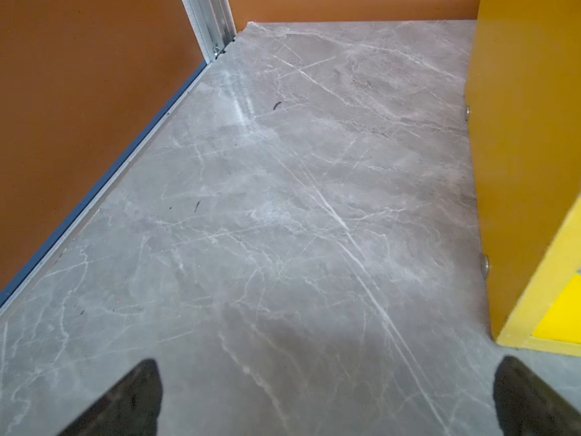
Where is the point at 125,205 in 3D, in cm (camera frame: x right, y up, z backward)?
(-12.0, 1.0, -27.1)

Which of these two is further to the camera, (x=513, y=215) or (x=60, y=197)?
(x=60, y=197)

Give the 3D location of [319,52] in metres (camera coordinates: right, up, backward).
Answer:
(0.032, 0.167, -0.355)

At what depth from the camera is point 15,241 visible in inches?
11.18

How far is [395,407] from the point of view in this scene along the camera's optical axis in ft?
0.512

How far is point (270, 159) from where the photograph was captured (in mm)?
269

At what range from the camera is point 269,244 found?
223mm

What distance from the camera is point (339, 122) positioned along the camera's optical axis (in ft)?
0.919

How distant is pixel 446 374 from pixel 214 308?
124mm

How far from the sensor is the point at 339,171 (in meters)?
0.247

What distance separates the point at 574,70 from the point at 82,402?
0.241m

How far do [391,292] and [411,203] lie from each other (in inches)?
2.39

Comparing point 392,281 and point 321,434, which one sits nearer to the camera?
point 321,434

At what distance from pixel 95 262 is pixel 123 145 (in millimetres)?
162

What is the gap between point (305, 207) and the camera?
23.4 centimetres

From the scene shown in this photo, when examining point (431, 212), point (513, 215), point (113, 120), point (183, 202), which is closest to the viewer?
point (513, 215)

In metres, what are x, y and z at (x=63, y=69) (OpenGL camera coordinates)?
(-0.188, 0.117, -0.301)

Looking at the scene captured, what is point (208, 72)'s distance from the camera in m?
0.373

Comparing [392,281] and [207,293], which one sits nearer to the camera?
[392,281]

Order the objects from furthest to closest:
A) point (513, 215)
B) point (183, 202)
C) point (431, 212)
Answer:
point (183, 202)
point (431, 212)
point (513, 215)

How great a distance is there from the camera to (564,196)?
0.295 feet

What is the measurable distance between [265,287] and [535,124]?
15.3 cm

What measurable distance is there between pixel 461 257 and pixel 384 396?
0.081 metres
